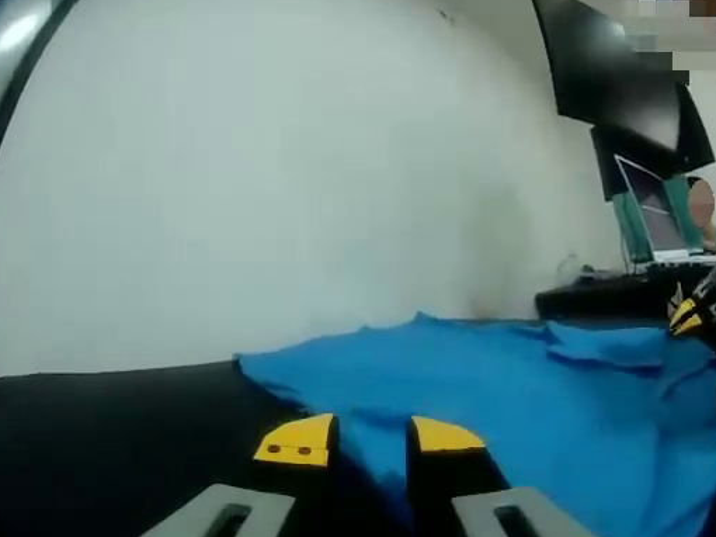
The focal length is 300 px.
[request] what depth is point (242, 72) at
Reply in plain English.
[reply] Judging by eye, point (242, 72) is 60.8 cm from the camera.
[request] what depth is point (257, 392) at
Reply in plain English.
[reply] Judging by eye, point (257, 392) is 33.5 cm from the camera.
[request] what depth is point (386, 137) at
Reply in plain English.
[reply] Judging by eye, point (386, 137) is 85.9 cm from the camera.
[request] what depth is point (281, 215) at
Reply in plain English.
[reply] Judging by eye, point (281, 215) is 65.5 cm from the camera.
[request] what depth is point (590, 227) at
Reply in plain English.
[reply] Judging by eye, point (590, 227) is 162.6 cm from the camera.
[request] what depth is point (306, 49) at
Reply in plain English.
[reply] Judging by eye, point (306, 49) is 72.1 cm from the camera.
[request] How far away does point (350, 369) sit from the point where this was shot? Reply in plain English.
[reply] The range from the camera to point (350, 369) is 37.0 cm.
